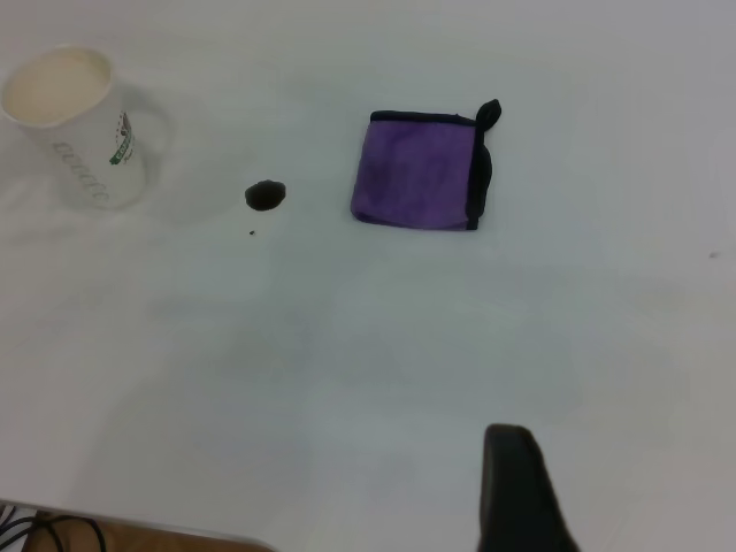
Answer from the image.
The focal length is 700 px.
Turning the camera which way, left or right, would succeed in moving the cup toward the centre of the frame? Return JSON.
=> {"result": "left"}
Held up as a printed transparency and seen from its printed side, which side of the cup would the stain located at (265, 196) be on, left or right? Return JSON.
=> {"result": "right"}
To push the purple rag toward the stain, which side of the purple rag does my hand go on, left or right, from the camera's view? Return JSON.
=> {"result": "right"}
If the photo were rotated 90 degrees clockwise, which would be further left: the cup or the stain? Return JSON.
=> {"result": "the stain"}
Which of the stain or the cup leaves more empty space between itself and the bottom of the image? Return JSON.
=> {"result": "the cup"}
